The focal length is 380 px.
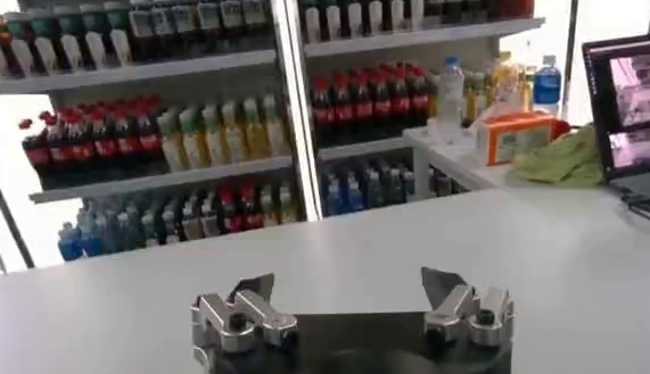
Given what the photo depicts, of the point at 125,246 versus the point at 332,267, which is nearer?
the point at 332,267

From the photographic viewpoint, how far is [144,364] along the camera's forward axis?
14.65 inches

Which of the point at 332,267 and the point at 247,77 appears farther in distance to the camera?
the point at 247,77

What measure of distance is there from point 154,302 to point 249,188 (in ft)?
3.17

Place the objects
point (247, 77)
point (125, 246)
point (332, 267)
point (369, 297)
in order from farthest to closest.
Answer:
point (247, 77) > point (125, 246) > point (332, 267) > point (369, 297)

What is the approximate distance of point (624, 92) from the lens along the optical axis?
63.0cm

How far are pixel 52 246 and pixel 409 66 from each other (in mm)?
2015

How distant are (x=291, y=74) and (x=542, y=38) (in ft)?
4.40

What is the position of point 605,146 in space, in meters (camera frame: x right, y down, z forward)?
(0.478, -0.070, 0.620)

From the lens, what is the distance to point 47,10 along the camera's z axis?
1.22 m

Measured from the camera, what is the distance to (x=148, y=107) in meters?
1.34

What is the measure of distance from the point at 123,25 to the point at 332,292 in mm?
1208

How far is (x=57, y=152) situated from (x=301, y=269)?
3.847 feet

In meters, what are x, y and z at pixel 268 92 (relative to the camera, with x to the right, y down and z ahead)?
(-0.242, -0.401, 1.636)

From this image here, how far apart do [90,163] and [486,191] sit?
4.145 feet

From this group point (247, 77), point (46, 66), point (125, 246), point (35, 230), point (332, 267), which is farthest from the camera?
point (35, 230)

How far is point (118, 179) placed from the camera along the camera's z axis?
51.49 inches

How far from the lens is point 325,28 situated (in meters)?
1.31

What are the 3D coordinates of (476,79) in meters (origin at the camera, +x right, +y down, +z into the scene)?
(0.561, -0.399, 1.383)

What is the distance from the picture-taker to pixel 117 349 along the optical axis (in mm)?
399

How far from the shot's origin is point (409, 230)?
0.57m

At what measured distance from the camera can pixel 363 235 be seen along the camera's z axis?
22.42 inches
